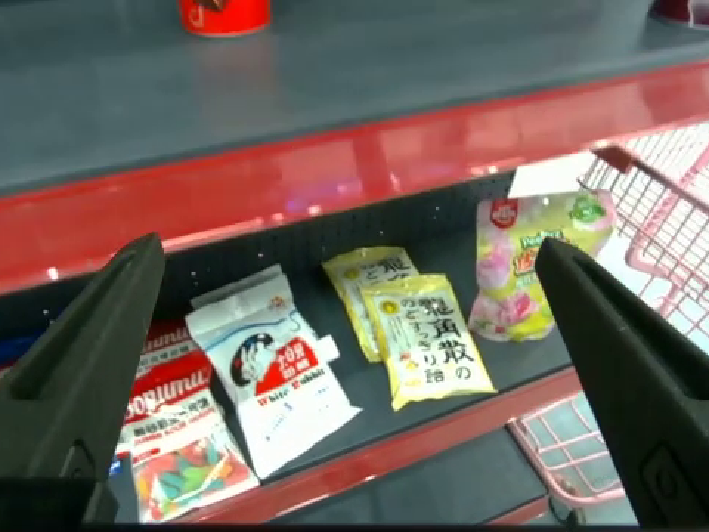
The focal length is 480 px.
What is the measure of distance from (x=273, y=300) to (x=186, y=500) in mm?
255

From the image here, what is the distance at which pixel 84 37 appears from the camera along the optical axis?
1.131 feet

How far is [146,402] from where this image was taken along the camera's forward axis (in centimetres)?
53.2

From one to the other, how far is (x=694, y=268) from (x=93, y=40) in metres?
0.674

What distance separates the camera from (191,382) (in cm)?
54.8

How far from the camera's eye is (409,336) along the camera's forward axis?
64.1 centimetres

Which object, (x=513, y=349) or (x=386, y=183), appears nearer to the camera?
(x=386, y=183)

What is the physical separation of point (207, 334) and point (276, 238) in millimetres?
171

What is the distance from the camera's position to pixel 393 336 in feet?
2.092

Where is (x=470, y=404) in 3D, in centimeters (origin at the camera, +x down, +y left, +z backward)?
(17.1, -14.2, -60.9)

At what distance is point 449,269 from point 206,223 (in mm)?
573

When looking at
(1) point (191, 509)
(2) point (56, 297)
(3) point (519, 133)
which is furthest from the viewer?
(2) point (56, 297)

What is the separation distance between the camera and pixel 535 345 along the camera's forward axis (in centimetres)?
67.9

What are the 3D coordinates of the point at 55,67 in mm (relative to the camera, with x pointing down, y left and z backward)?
(-131, 197, -306)

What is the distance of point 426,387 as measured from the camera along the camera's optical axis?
60.0 cm

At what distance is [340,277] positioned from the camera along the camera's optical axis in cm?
72.1

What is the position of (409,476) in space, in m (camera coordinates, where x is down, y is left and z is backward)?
(0.403, -0.104, -0.932)

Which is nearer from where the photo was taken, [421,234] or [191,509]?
[191,509]

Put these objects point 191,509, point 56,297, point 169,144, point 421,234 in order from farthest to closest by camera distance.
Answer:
point 421,234 > point 56,297 > point 191,509 > point 169,144

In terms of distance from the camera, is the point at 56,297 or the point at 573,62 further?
the point at 56,297

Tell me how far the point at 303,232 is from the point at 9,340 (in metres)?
0.409

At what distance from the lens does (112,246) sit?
0.733 ft

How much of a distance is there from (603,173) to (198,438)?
2.055 feet
